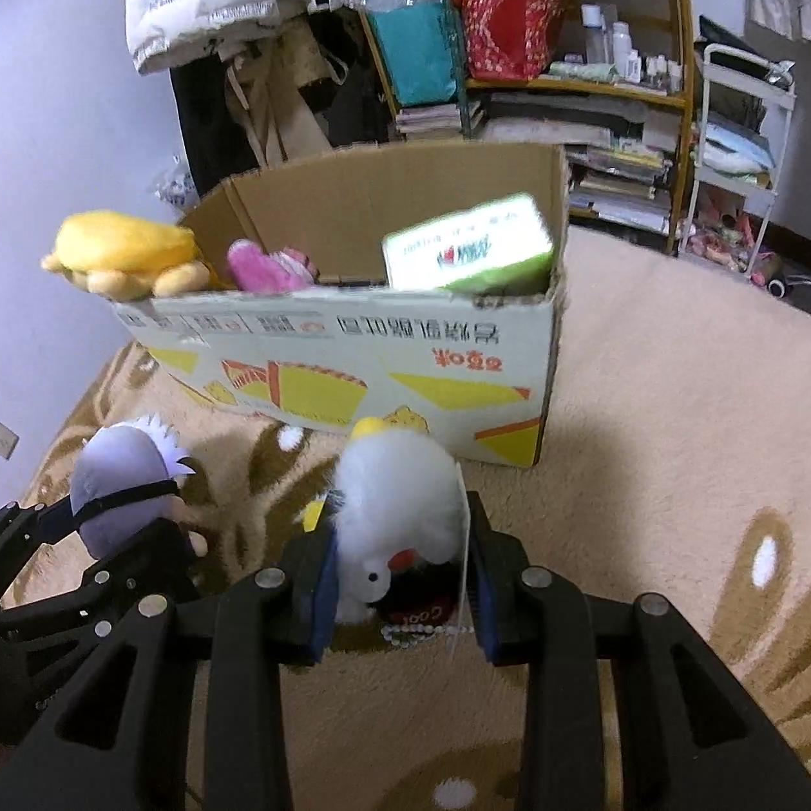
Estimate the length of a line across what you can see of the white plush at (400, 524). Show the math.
Physical span: about 3.2 cm
Edge pixels: (335, 527), (463, 522)
Apparent span = sqrt((463 - 335)^2 + (527 - 522)^2) = 128 px
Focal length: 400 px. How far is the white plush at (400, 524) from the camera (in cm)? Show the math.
Distance from the camera = focal length * physical span / apparent span = 400 * 3.2 / 128 = 10.0 cm
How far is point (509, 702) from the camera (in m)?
0.137
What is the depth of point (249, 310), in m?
0.146
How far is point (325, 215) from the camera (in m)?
0.266
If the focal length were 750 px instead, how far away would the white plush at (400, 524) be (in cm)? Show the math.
Distance from the camera = focal length * physical span / apparent span = 750 * 3.2 / 128 = 18.8 cm
